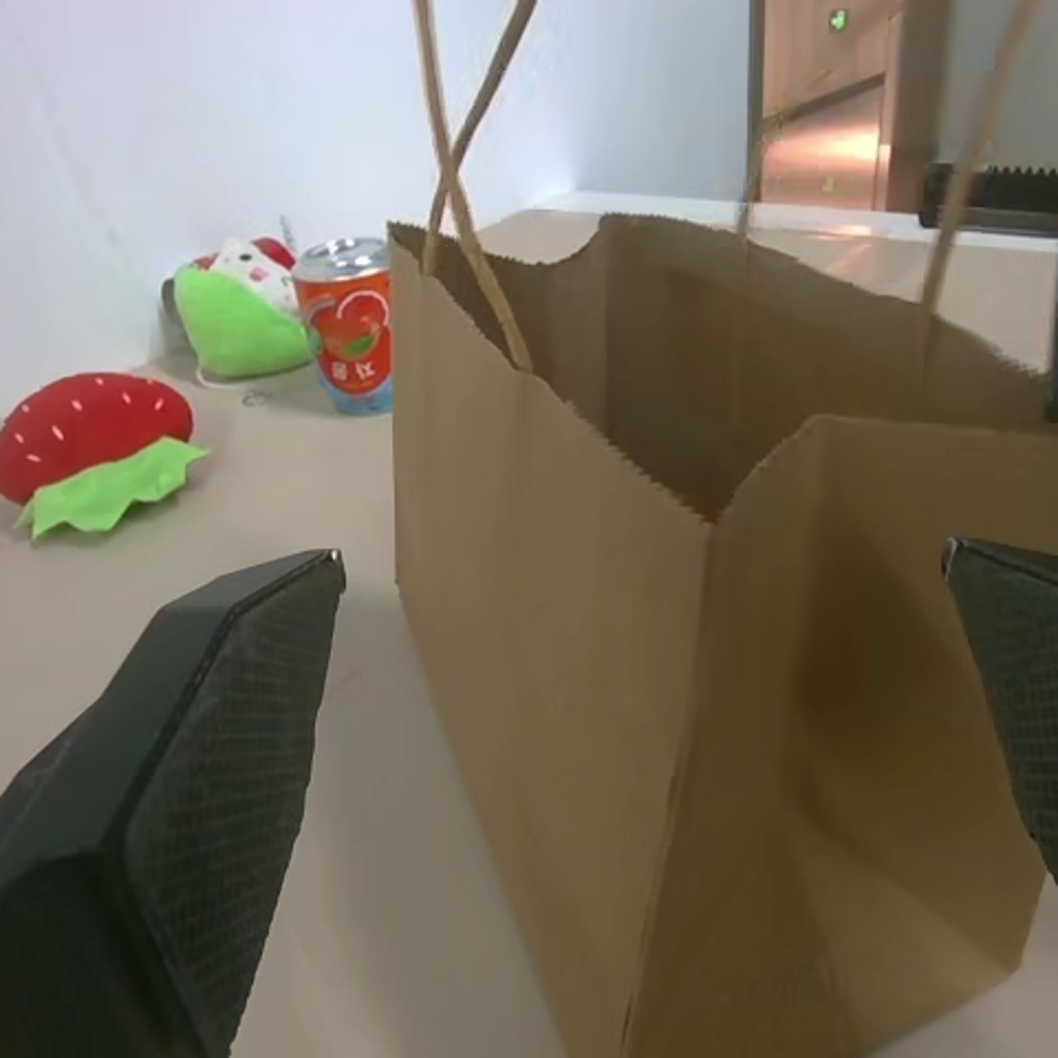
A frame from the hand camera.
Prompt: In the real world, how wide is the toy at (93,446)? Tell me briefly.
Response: 0.09 meters, roughly.

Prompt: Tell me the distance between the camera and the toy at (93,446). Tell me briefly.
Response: Roughly 0.41 meters from the viewpoint.

